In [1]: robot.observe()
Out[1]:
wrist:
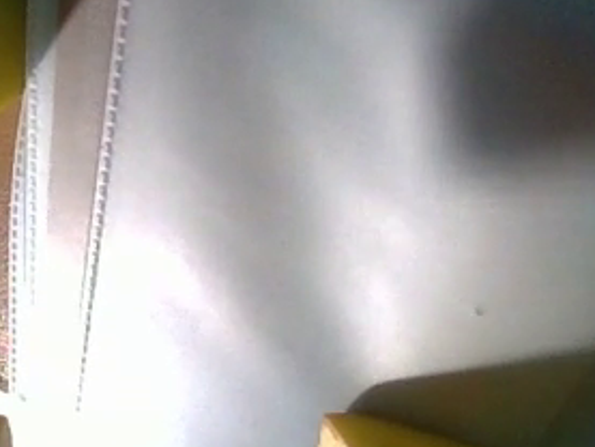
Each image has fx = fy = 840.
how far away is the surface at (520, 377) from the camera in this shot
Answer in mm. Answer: 83 millimeters.
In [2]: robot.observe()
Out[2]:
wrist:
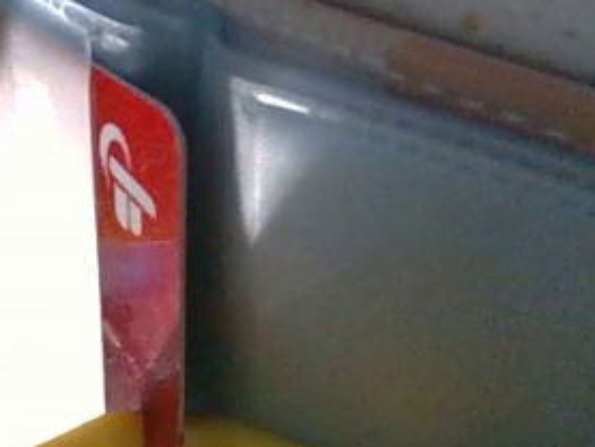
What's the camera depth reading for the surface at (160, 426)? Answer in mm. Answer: 89 millimeters.
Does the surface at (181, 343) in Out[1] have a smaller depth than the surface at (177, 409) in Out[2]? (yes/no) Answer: No.
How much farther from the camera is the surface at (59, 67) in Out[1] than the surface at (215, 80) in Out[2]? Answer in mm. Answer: 26 millimeters.
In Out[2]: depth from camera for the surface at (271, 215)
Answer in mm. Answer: 73 millimeters.
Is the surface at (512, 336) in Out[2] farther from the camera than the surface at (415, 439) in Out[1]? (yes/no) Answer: No.
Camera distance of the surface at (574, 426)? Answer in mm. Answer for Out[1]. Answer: 84 millimeters.
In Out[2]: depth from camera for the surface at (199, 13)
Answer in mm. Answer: 73 millimeters.
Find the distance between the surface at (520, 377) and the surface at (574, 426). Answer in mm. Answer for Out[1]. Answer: 6 millimeters.
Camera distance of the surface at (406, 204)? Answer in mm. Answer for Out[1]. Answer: 81 millimeters.
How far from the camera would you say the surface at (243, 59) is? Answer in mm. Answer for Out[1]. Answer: 82 millimeters.
